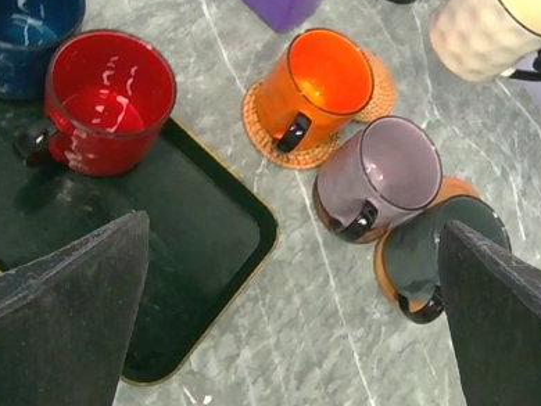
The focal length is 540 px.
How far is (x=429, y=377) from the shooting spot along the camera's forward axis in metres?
0.518

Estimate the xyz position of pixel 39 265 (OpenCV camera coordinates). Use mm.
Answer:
(-45, 12, 110)

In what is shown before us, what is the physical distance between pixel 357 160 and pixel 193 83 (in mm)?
179

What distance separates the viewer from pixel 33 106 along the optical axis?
453mm

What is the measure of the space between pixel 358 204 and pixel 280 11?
0.227 meters

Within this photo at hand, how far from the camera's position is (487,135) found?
2.172 ft

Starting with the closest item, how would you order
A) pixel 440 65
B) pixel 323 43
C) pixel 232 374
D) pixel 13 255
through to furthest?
pixel 13 255, pixel 232 374, pixel 323 43, pixel 440 65

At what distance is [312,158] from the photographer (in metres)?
0.539

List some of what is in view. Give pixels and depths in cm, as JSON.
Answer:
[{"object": "black tray", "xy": [192, 232], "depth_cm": 47.0}, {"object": "red cup", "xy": [108, 100], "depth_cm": 46.0}]

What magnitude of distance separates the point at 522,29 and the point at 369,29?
10.34 inches

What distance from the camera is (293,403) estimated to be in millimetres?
460

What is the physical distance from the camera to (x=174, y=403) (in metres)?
0.426

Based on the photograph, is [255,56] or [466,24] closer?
[466,24]

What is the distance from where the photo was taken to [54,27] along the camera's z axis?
1.470 feet

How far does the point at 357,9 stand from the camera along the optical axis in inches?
25.32

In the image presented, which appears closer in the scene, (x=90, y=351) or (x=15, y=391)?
(x=15, y=391)

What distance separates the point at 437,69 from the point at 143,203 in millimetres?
412

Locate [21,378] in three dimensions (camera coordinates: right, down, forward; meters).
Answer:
(-0.040, 0.028, 0.093)
